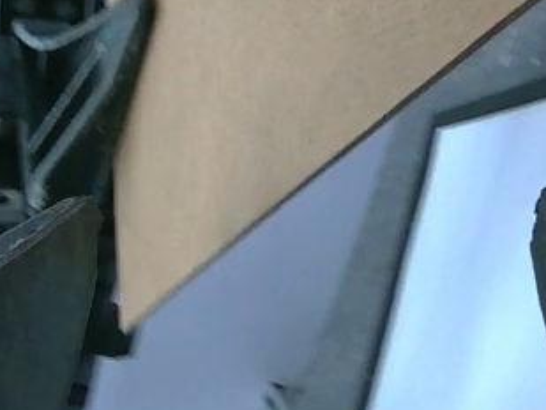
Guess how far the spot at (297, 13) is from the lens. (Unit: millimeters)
I'd estimate 141 millimeters.

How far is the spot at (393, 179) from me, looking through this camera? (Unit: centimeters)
It's about 75.8 centimeters away.

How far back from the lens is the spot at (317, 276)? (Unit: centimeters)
88.0 centimeters.

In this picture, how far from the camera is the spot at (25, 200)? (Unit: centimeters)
Roughly 26.4 centimeters.

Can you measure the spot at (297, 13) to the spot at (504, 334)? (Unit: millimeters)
Roughly 413 millimeters in a straight line.

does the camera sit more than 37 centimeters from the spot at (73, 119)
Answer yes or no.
No.

